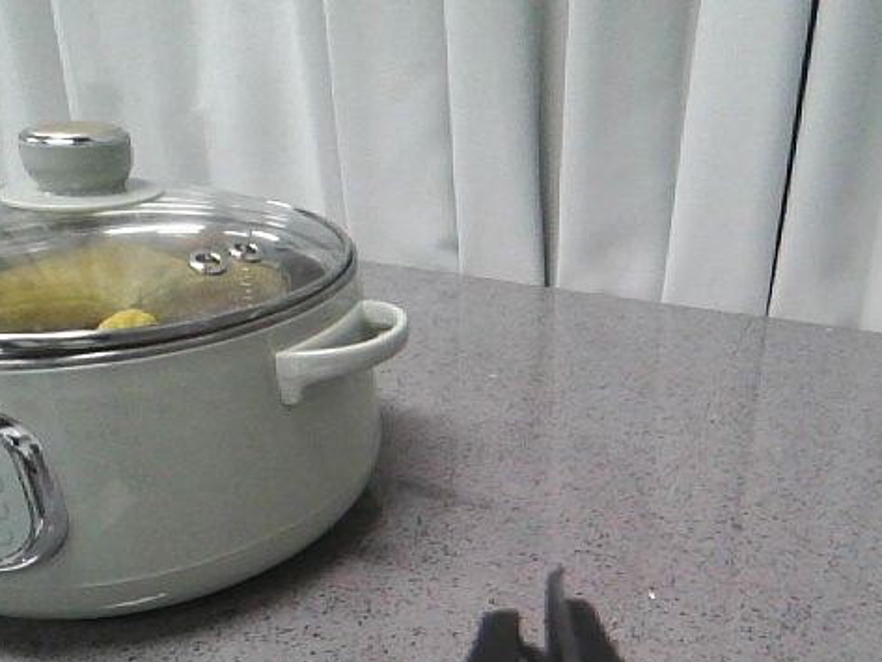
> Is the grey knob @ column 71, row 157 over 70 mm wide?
No.
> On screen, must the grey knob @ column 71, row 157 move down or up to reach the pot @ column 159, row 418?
down
